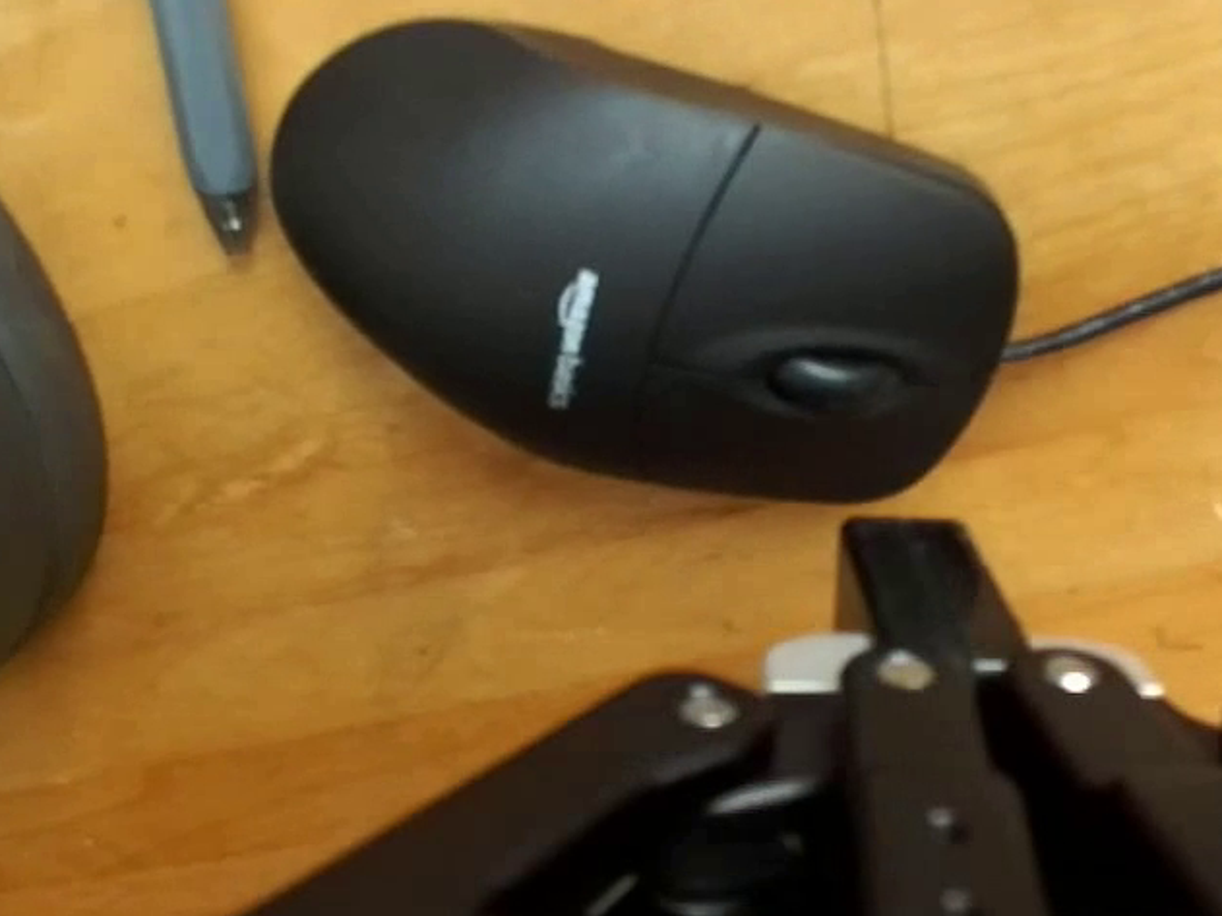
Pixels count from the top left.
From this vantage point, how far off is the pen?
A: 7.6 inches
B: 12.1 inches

A: 7.6 inches

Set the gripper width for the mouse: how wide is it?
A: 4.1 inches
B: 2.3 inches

B: 2.3 inches

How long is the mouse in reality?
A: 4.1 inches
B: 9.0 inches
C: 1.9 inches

A: 4.1 inches

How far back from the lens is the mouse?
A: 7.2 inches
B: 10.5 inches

A: 7.2 inches

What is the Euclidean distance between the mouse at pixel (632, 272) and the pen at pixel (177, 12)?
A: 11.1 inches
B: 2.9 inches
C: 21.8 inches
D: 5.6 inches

B: 2.9 inches

